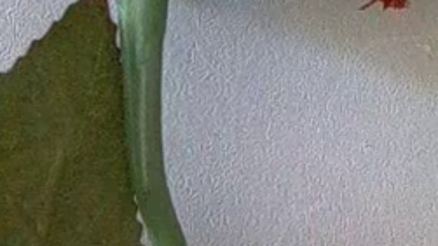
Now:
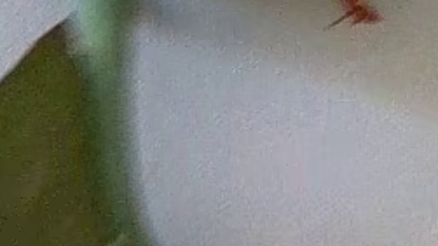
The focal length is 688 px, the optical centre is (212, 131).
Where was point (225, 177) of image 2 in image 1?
[236, 160]
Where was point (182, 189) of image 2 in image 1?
[191, 171]
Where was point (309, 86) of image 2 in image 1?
[325, 70]
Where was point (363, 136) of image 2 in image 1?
[378, 125]
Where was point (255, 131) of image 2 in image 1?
[268, 115]
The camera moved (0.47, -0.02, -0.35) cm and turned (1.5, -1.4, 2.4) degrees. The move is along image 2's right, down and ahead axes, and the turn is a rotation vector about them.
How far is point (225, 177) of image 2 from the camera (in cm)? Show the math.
In image 1: (236, 160)
Lens distortion: small
Without the rotation = (236, 160) rotated by (-1.5, 1.4, -2.4) degrees = (254, 177)
Disparity in x = 254 − 225 = 29 px
Pixels from centre = 254 − 212 = 42 px
Depth = (focal length × move right − pixels from centre × move ahead) ÷ disparity = (688 × 0.47 − 42 × (-0.35)) ÷ 29 = (323.36 − (-14.7)) ÷ 29 = 338.06 ÷ 29 = 11.7 cm
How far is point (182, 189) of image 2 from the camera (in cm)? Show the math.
In image 1: (191, 171)
Lens distortion: small
Without the rotation = (191, 171) rotated by (-1.5, 1.4, -2.4) degrees = (210, 190)
Disparity in x = 210 − 182 = 28 px
Pixels from centre = 210 − 212 = -2 px
Depth = (focal length × move right − pixels from centre × move ahead) ÷ disparity = (688 × 0.47 − (-2) × (-0.35)) ÷ 28 = (323.36 − 0.7) ÷ 28 = 322.66 ÷ 28 = 11.5 cm
